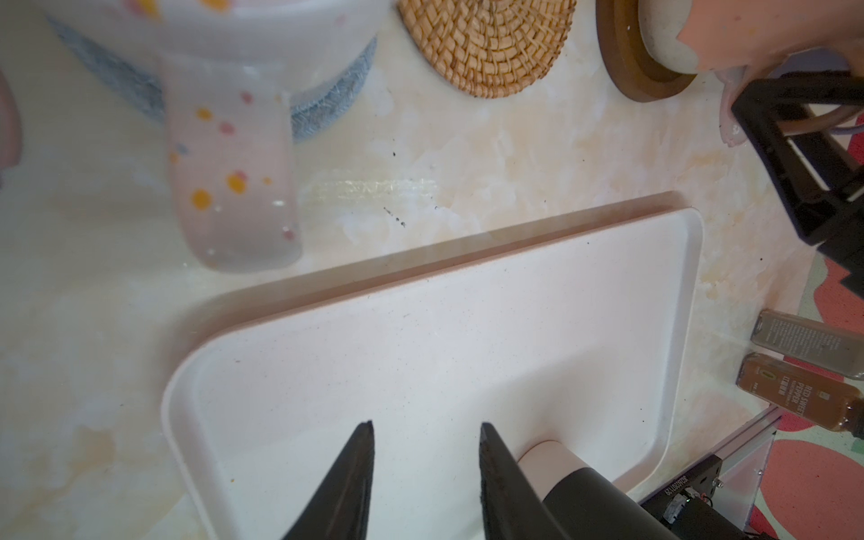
Query: Measured from the gripper's fingertips, which is closer: the grey-blue coaster located at (326, 99) or the dark brown coaster located at (626, 70)? Answer in JSON.
Result: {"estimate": "grey-blue coaster"}
Query: With the grey-blue coaster located at (326, 99) as the fixed target, is the pale tray located at (421, 326) moved down or up in the image? Answer in JSON.
Result: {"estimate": "up"}
Query: For the dark brown coaster located at (626, 70), the stationary target, which direction must the pale tray located at (421, 326) be moved horizontally in the image? Answer in JSON.
Result: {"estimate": "right"}
